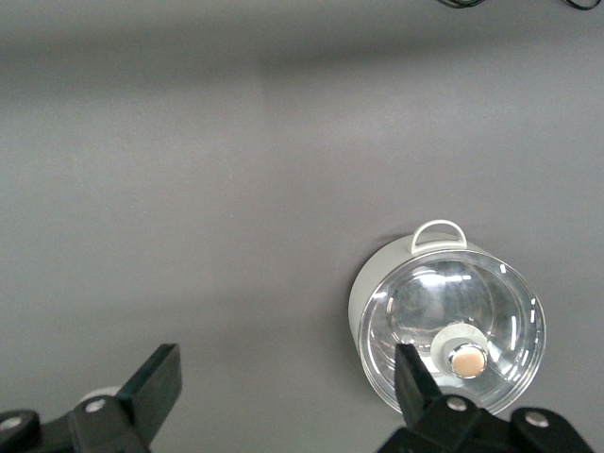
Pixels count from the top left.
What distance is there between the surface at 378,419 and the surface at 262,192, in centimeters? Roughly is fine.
44
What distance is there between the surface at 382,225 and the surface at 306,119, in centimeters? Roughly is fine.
20
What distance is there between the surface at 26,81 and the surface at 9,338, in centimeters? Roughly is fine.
43
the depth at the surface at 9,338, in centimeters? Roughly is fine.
63
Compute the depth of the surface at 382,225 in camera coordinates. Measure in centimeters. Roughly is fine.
58
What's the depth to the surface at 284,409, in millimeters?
633
